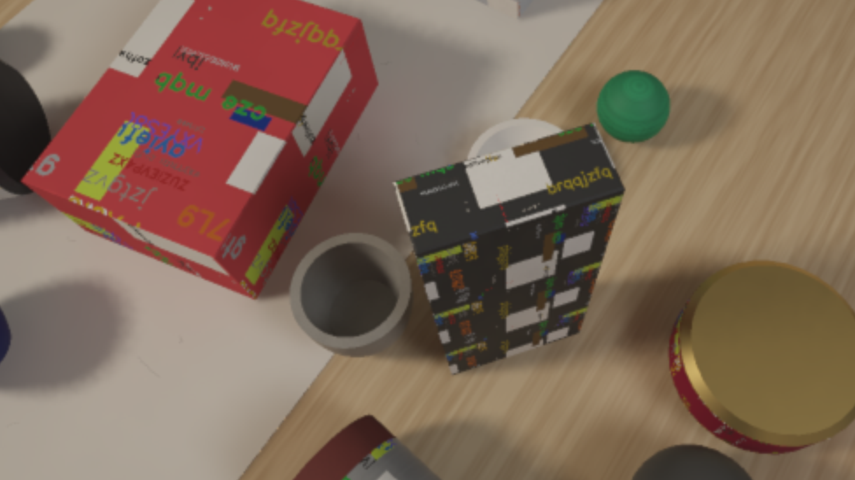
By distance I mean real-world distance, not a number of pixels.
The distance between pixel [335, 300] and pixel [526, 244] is 0.16 meters.
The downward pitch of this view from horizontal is 66°.
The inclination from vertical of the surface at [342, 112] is 0°.
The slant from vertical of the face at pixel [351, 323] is 90°.
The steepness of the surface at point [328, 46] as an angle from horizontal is 1°.
